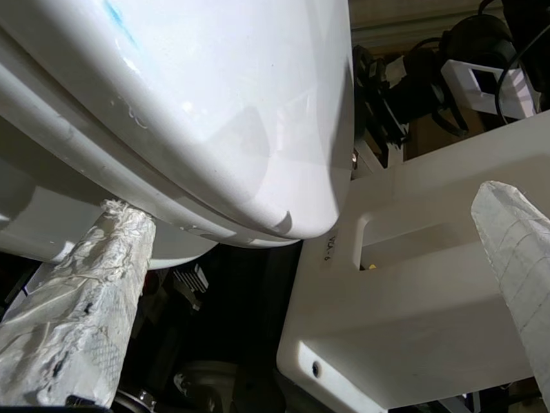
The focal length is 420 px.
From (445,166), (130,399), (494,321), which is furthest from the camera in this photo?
(130,399)

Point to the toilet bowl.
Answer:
(135, 113)

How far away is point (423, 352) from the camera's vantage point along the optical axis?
0.920ft

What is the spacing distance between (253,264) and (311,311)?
0.369 feet

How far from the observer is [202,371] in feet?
1.241

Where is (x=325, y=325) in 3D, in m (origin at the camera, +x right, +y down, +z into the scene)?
(0.035, 0.084, 0.291)

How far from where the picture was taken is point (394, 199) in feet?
1.087

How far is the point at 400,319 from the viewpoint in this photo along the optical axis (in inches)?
10.38

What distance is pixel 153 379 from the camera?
497mm

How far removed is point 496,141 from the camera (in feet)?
1.007

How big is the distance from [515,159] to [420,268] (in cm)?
10.1

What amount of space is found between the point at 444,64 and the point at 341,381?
0.438m

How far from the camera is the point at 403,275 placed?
280mm

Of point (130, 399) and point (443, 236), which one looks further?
point (130, 399)

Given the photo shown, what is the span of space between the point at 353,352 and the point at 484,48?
0.433 m

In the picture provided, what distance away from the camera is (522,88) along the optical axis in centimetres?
53.5

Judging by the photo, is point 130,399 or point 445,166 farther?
point 130,399

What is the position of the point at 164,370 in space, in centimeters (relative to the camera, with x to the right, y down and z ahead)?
(-13.5, 20.0, 50.4)
